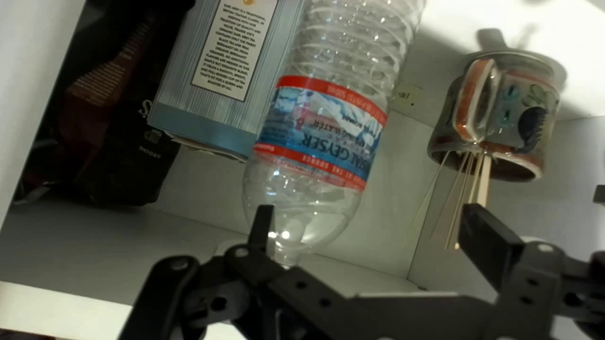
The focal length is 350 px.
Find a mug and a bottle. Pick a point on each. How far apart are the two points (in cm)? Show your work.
Mug: pixel (529, 108), depth ≈ 23.0 cm
Bottle: pixel (325, 128), depth ≈ 15.8 cm
Difference in the image plane ≈ 14.1 cm
Depth difference = 23.0 - 15.8 = 7.2 cm
Straight-line distance = √(difference in the image plane² + depth difference²) = √(14.1² + 7.2²) = 15.8 cm
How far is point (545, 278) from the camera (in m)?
0.093
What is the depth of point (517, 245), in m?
0.123
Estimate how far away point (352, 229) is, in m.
0.443
